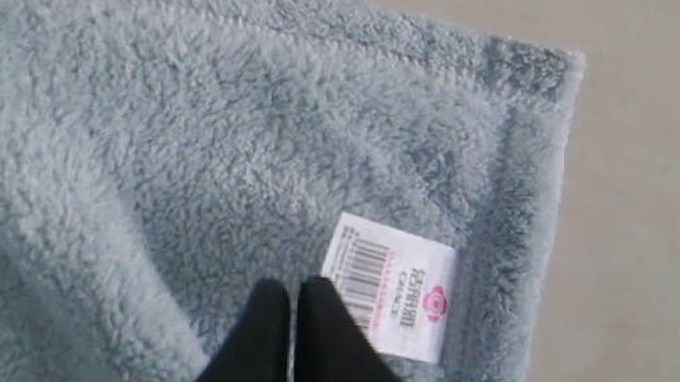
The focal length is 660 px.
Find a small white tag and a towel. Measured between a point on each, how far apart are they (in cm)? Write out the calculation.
Small white tag: pixel (389, 275), depth ≈ 18.1 cm
Towel: pixel (117, 137), depth ≈ 18.0 cm
Offset in the image plane ≈ 8.3 cm
Depth offset = 18.1 − 18.0 = 0.1 cm
Total distance = √(offset in the image plane² + depth offset²) = √(8.3² + 0.1²) = 8.3 cm
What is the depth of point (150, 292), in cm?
16.8
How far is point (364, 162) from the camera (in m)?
0.186
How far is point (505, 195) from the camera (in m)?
0.189
